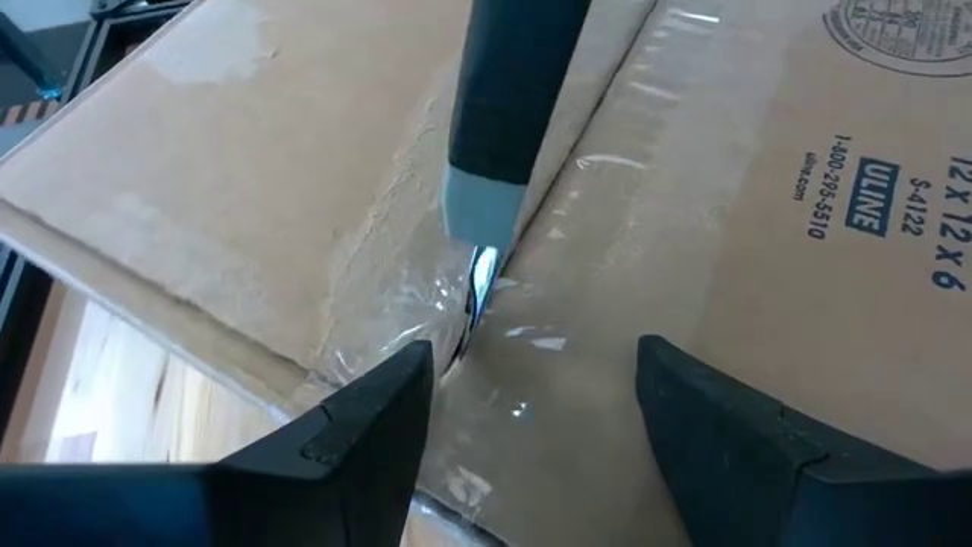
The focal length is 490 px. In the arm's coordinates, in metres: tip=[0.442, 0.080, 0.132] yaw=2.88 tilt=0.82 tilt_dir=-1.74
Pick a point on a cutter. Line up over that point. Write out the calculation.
Cutter: at (509, 105)
Spot straight below the gripper: (535, 366)
Gap right in the image ≈ -0.002 m
Gap up in the image ≈ 0.025 m
Image right, in the arm's axes = (cos(yaw), sin(yaw)) = (cos(2.88), sin(2.88)) = (-0.966, 0.259)
Image up, in the arm's axes = (-sin(yaw), cos(yaw)) = (-0.259, -0.966)
Move = gap right · image right + gap up · image up = -0.002 · (-0.966, 0.259) + 0.025 · (-0.259, -0.966) = (-0.005, -0.025) m
New position = tip + move = (0.442, 0.080) + (-0.005, -0.025) = (0.437, 0.055) m
Distance to move = √((-0.005)² + (-0.025)²) = 0.025 m
Lined up before moving (within 0.02 m)? 0.025 ≥ 0.02, so no
